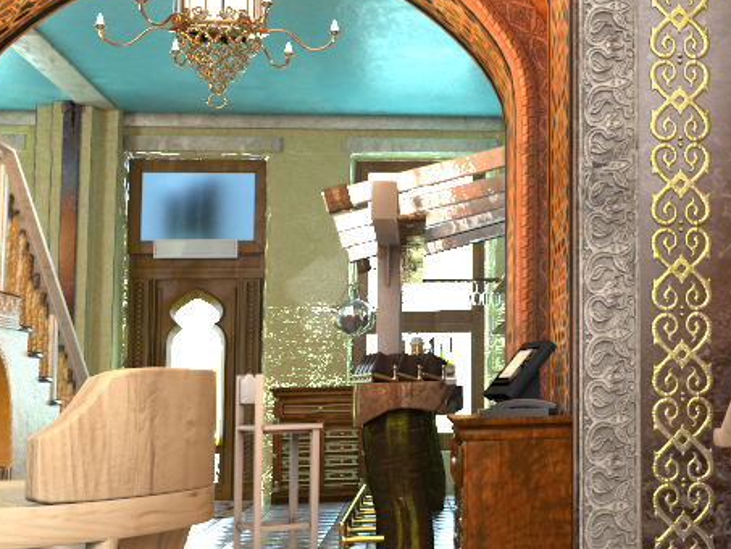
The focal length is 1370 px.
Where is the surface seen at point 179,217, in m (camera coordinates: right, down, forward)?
(-2.06, -0.66, 16.77)

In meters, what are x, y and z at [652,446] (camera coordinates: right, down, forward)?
(1.13, 0.68, 5.34)

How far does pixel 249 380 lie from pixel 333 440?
5269 mm

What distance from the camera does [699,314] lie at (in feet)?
17.6

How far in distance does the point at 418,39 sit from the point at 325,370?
4780mm

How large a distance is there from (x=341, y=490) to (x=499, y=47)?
26.0 ft

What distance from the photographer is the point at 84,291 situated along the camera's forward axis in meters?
16.0

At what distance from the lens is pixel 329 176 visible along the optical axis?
1658 cm

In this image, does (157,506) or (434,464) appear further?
(434,464)

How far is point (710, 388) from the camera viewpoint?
5340 mm

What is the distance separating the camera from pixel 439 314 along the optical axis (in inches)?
650

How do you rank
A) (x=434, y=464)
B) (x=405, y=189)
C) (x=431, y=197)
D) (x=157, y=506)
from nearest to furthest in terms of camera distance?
(x=157, y=506), (x=405, y=189), (x=431, y=197), (x=434, y=464)

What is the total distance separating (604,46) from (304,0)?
22.3 ft

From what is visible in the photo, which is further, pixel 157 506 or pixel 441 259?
pixel 441 259

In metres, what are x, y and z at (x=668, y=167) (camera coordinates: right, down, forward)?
(1.20, -0.43, 5.42)

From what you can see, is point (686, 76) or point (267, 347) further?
point (267, 347)

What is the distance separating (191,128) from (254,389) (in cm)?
674

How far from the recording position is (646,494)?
5318 mm

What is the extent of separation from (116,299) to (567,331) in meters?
11.3

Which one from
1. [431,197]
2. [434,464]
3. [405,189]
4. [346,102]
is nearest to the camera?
[405,189]

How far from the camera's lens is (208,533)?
1255 cm

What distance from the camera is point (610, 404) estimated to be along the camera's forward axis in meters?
5.26

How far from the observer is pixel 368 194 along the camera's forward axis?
9.94m
